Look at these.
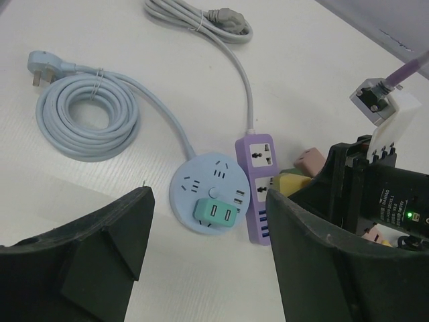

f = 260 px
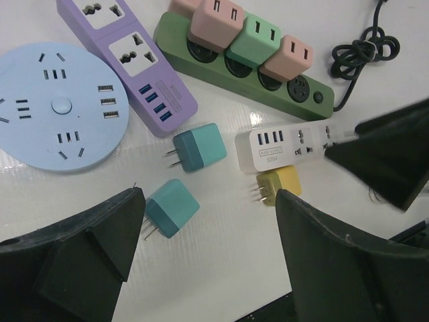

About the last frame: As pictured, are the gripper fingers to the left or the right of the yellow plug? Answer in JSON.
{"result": "left"}
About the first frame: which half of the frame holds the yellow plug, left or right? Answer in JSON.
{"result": "right"}
